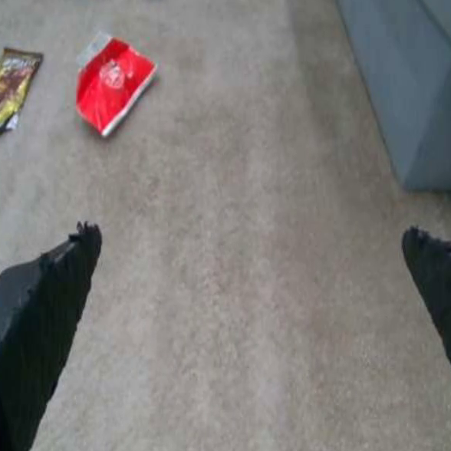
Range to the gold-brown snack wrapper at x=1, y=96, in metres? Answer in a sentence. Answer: The estimated depth of the gold-brown snack wrapper at x=1, y=96 from the camera is 0.638 m.
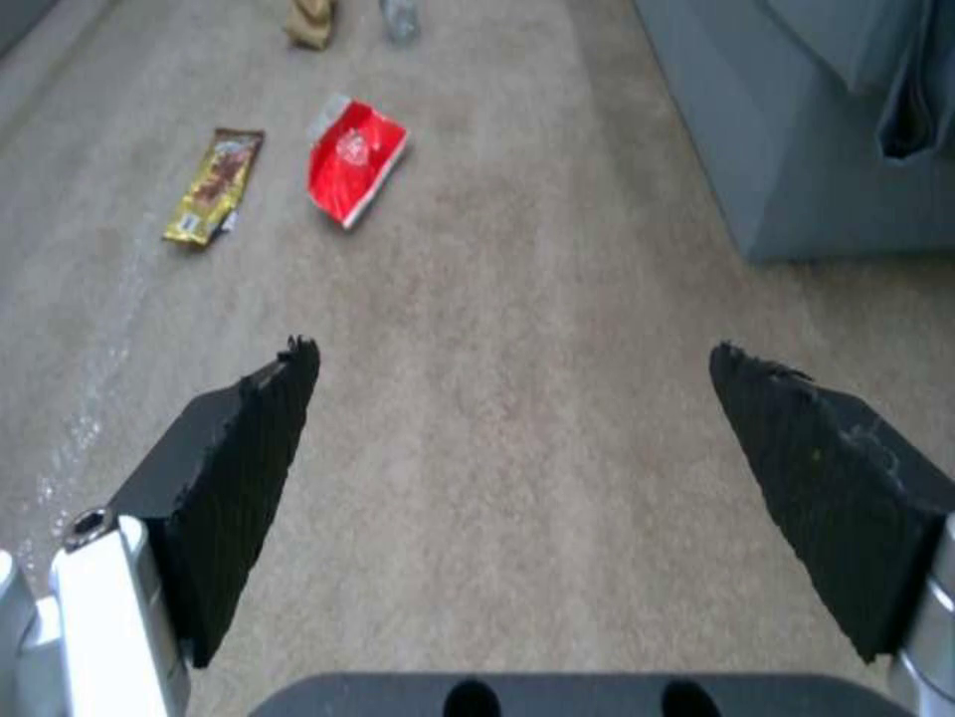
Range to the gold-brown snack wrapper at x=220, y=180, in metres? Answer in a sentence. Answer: The estimated depth of the gold-brown snack wrapper at x=220, y=180 from the camera is 0.656 m.
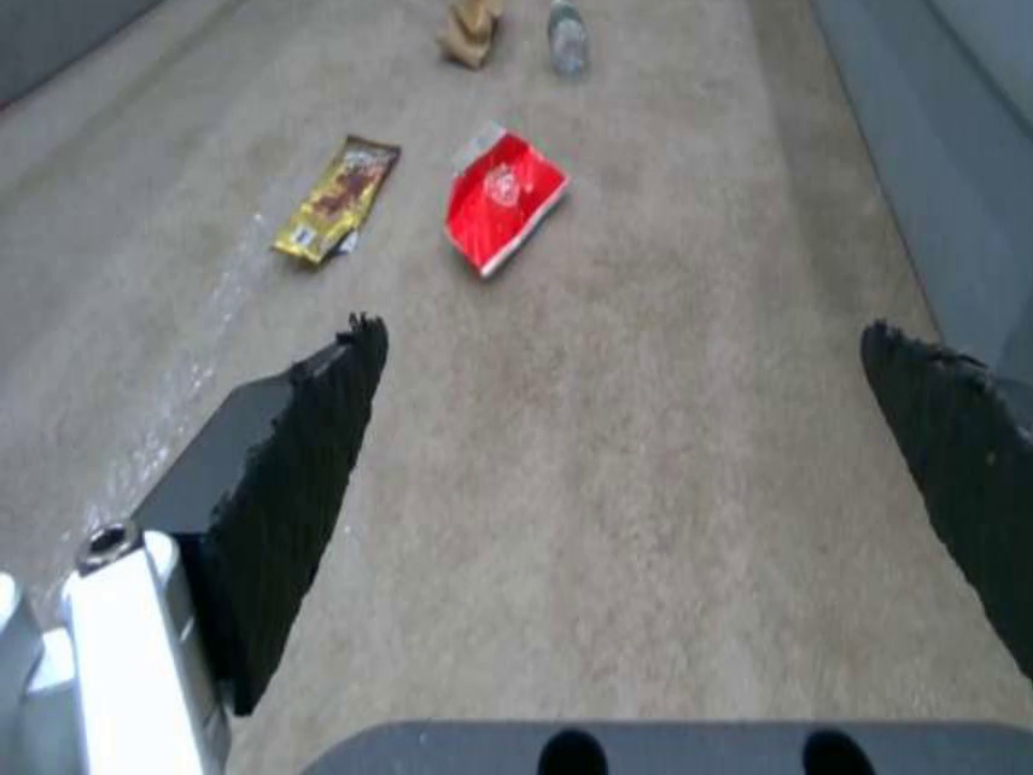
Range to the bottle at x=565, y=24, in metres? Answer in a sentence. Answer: The estimated depth of the bottle at x=565, y=24 from the camera is 0.853 m.
